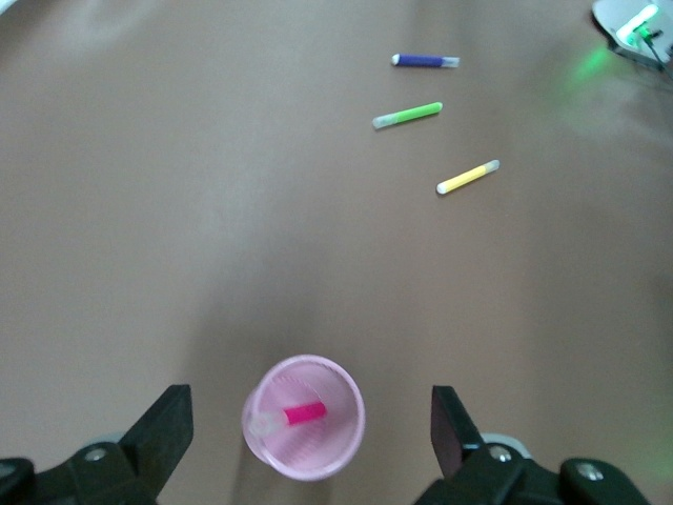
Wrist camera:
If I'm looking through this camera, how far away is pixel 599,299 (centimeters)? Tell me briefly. The range from the camera to pixel 599,299 is 60.4cm.
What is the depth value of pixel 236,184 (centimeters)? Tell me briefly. The estimated depth of pixel 236,184 from the camera is 48.7cm.
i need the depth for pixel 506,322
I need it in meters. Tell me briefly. In this image, the depth of pixel 506,322 is roughly 0.532m.
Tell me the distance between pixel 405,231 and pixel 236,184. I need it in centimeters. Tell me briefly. The direct distance between pixel 405,231 and pixel 236,184 works out to 22.3cm.
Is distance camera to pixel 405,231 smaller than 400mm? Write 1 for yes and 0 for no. 0
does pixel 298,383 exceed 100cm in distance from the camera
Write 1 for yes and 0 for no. 0
